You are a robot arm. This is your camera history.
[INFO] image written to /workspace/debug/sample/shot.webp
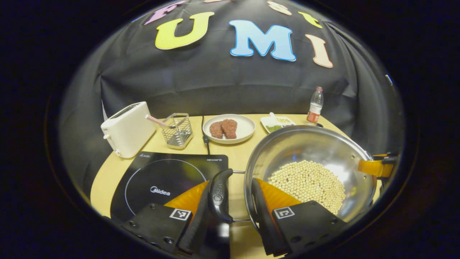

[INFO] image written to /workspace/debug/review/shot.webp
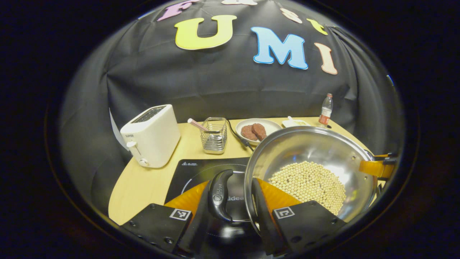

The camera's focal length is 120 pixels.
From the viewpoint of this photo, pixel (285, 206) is 2.7 in away.
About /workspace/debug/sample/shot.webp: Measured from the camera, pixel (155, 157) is 11.1 in away.
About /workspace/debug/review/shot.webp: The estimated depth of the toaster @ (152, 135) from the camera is 11.3 in.
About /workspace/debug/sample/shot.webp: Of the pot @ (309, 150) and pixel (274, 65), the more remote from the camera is pixel (274, 65).
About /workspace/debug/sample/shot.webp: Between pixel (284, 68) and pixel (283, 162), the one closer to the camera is pixel (283, 162).
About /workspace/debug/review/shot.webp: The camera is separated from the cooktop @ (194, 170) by 10.8 in.
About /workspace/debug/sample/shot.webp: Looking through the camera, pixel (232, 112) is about 25.7 in away.
